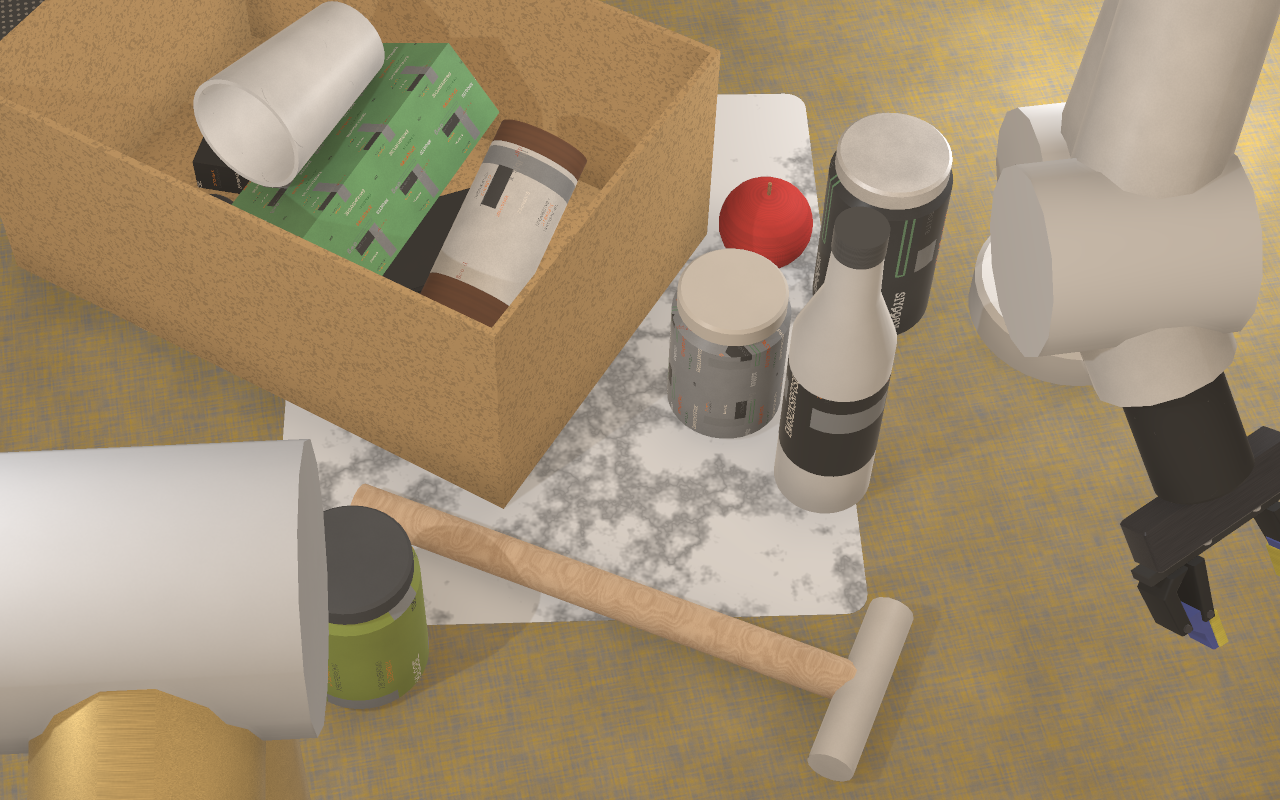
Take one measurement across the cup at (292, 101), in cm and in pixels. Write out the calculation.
True size: about 12.3 cm
Edges: (216, 153), (381, 42)
Size in the image = sqrt((381 - 216)^2 + (153 - 42)^2) = 199 px
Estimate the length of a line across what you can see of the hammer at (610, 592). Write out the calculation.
True size: about 33.5 cm
Edges: (355, 494), (882, 697)
Size in the image = sqrt((882 - 355)^2 + (697 - 494)^2) = 565 px
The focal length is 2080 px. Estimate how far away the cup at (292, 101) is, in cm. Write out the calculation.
Distance from the camera = focal length * true size / size in the image = 2080 * 12.3 / 199 = 128.6 cm
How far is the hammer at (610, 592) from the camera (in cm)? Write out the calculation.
Distance from the camera = focal length * true size / size in the image = 2080 * 33.5 / 565 = 123.3 cm
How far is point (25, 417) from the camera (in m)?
1.305
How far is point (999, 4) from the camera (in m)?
1.552
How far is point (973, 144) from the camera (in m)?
1.465
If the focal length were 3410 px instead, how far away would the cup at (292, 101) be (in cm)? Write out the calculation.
Distance from the camera = focal length * true size / size in the image = 3410 * 12.3 / 199 = 210.8 cm
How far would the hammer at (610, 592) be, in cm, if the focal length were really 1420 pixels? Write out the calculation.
Distance from the camera = focal length * true size / size in the image = 1420 * 33.5 / 565 = 84.2 cm
